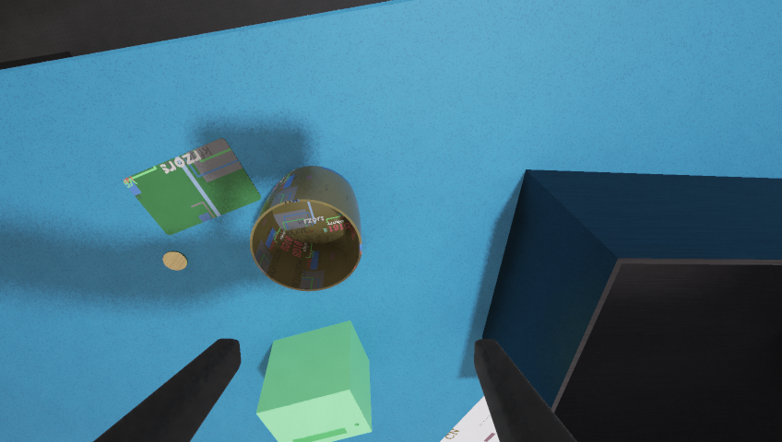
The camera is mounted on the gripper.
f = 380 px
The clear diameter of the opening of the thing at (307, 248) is 7.0 centimeters.
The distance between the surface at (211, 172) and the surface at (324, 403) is 20.5 centimeters.
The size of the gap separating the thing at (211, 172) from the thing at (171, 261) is 1.6 centimeters.
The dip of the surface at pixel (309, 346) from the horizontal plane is 90°.
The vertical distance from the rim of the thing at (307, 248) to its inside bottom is 5.6 centimeters.
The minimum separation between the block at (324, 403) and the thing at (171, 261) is 11.2 centimeters.
